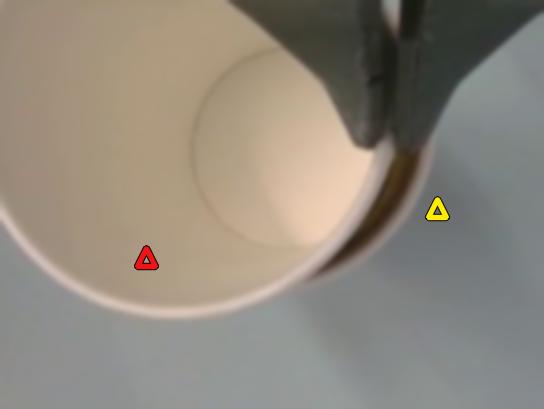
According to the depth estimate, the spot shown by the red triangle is eighteen centimetres from the camera.
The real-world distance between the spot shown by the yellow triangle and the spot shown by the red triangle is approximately seventeen centimetres.
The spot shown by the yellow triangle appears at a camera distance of thirty-two centimetres.
